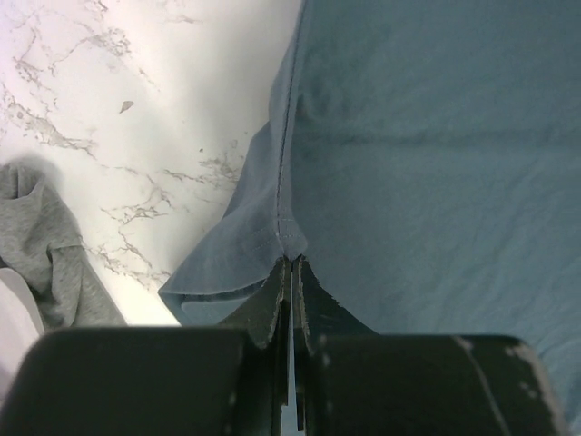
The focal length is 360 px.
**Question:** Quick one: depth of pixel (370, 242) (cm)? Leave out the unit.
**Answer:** 29.1

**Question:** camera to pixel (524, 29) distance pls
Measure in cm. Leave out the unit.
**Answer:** 26.1

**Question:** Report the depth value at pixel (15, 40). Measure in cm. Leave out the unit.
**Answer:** 24.8

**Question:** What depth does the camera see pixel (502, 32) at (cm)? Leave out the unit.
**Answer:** 26.0

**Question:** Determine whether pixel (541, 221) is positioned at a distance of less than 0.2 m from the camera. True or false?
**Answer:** false

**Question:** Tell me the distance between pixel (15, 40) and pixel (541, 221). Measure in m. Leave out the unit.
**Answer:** 0.424

